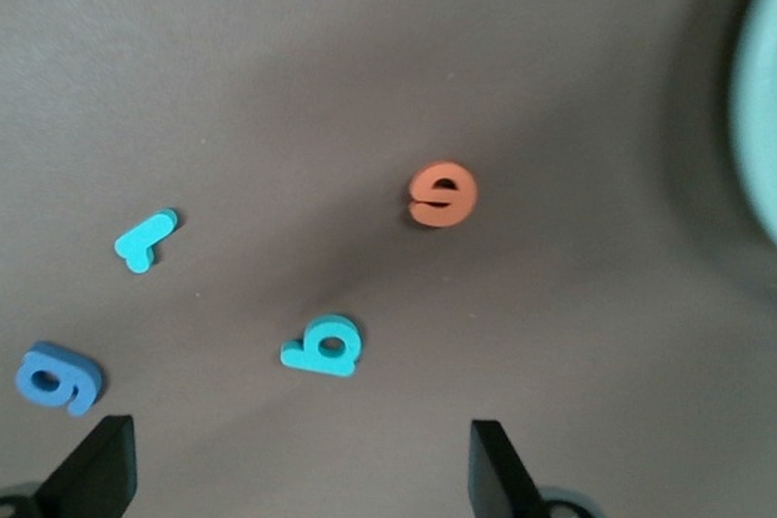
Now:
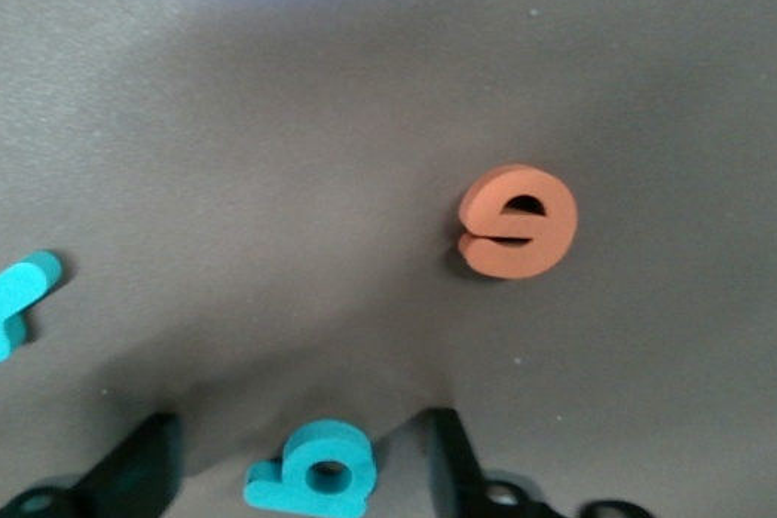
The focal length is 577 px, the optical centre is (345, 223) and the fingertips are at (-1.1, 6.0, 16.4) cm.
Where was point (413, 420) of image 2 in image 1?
[383, 315]
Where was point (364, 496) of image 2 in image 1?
[353, 360]
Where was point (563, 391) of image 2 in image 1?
[474, 298]
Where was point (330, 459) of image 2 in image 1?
[333, 336]
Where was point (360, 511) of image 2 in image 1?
[351, 370]
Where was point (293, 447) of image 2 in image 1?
[311, 328]
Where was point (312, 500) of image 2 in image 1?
[322, 362]
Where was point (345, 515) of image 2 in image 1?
[341, 372]
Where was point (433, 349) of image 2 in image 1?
[394, 270]
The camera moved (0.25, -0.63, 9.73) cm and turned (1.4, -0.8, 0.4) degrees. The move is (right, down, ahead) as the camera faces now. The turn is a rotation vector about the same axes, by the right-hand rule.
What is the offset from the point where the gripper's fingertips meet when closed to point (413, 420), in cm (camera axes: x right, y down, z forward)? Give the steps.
Same point in image 1: (383, 315)
Lens distortion: small
Corrected for the turn = (383, 315) rotated by (-1.4, 0.8, -0.4) degrees = (392, 329)
Parallax in y = 329 - 420 = -91 px
Pixels from centre = 329 - 223 = 106 px
Depth = (focal length * move down - pixels from centre * move ahead) / parallax = (577 * (-0.63) - 106 * 9.73) / (-91) = (-363.51 - 1031.38) / (-91) = -1394.89 / (-91) = 15.3 cm
Right of the camera = (x - centre x) * depth / focal length = (413 - 345) * 15.3 / 577 = 1.8 cm
Down from the camera = (y - centre y) * depth / focal length = (420 - 223) * 15.3 / 577 = 5.2 cm
From the fingertips = (right, down, depth) - fingertips = (1.8, 5.2, 15.3) - (-1.1, 6.0, 16.4) = (2.9, -0.8, -1.1) cm
Between the fingers? maybe
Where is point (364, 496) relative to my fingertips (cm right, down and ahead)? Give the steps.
Same point in image 1: (353, 360)
Lens distortion: small
Corrected for the turn = (353, 360) rotated by (-1.4, 0.8, -0.4) degrees = (362, 375)
Parallax in y = 375 - 496 = -121 px
Pixels from centre = 375 - 223 = 152 px
Depth = (focal length * move down - pixels from centre * move ahead) / parallax = (577 * (-0.63) - 152 * 9.73) / (-121) = (-363.51 - 1478.96) / (-121) = -1842.47 / (-121) = 15.2 cm
Right of the camera = (x - centre x) * depth / focal length = (364 - 345) * 15.2 / 577 = 0.5 cm
Down from the camera = (y - centre y) * depth / focal length = (496 - 223) * 15.2 / 577 = 7.2 cm
From the fingertips = (right, down, depth) - fingertips = (0.5, 7.2, 15.2) - (-1.1, 6.0, 16.4) = (1.6, 1.2, -1.2) cm
Between the fingers? maybe
